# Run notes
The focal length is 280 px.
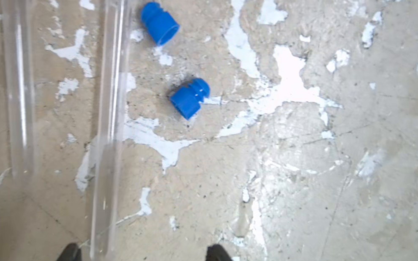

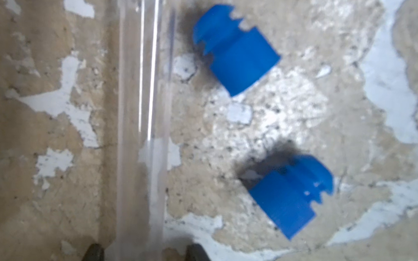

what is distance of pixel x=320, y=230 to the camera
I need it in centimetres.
Seen from the camera, pixel x=320, y=230 lies at a depth of 10.7 cm.
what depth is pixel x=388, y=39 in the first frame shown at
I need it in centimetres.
From the lens, pixel x=388, y=39 in the first frame shown is about 18.5 cm away.
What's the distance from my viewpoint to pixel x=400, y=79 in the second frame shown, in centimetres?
The distance between the lens and pixel x=400, y=79 in the second frame shown is 9.7 cm.
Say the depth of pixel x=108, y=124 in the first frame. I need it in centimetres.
Seen from the camera, pixel x=108, y=124 in the first frame lies at a depth of 16.2 cm.
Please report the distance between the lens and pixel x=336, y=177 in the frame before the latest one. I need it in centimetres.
The z-distance from the camera to pixel x=336, y=177 in the frame before the latest one is 18.9 cm.
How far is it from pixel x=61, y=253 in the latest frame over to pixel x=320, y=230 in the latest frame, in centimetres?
Going straight from pixel x=61, y=253 in the latest frame to pixel x=320, y=230 in the latest frame covers 8.7 cm.
